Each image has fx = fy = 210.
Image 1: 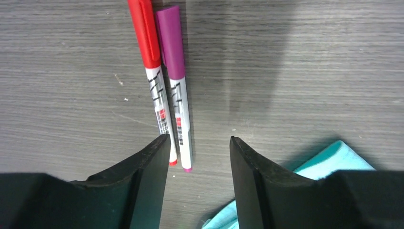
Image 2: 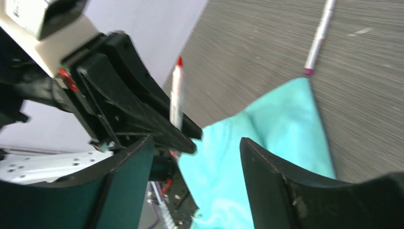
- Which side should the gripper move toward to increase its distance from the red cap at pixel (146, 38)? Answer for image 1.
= right
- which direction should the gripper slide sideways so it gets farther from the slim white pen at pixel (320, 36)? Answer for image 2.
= left
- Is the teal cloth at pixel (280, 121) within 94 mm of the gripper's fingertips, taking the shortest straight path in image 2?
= nope
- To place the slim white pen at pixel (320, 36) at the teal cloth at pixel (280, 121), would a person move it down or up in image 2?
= down
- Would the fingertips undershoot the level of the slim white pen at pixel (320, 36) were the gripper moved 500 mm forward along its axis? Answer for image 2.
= nope
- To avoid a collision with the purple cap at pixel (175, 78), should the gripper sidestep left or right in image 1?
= right
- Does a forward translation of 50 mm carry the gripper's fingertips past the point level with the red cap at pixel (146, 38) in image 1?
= yep
